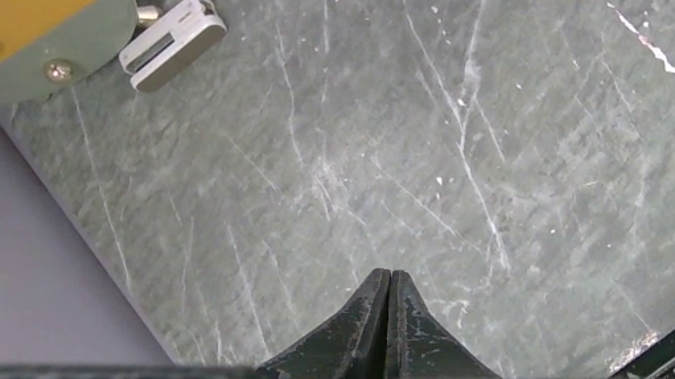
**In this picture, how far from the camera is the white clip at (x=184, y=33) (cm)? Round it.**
~46 cm

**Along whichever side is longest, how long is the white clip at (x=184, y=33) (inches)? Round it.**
~4 in

